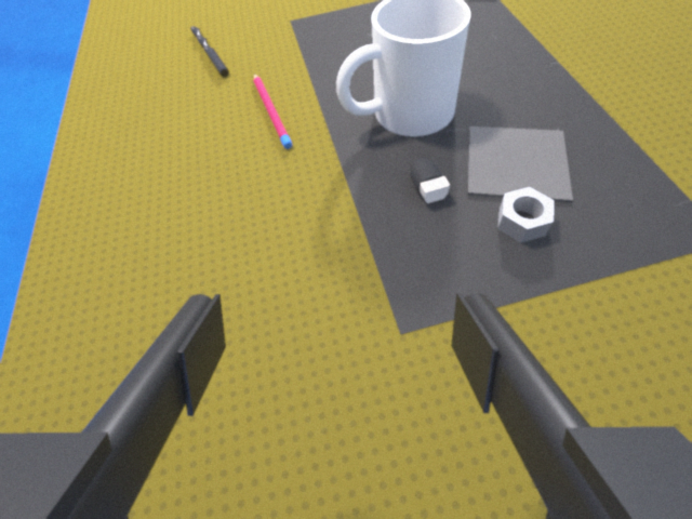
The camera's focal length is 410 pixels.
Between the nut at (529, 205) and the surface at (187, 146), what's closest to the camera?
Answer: nut at (529, 205)
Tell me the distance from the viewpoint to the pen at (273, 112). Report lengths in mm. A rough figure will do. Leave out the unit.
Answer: 375
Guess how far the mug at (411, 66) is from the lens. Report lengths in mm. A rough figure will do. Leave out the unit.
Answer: 299
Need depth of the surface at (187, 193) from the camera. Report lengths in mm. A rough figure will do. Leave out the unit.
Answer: 341
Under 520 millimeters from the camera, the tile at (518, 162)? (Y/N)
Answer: Y
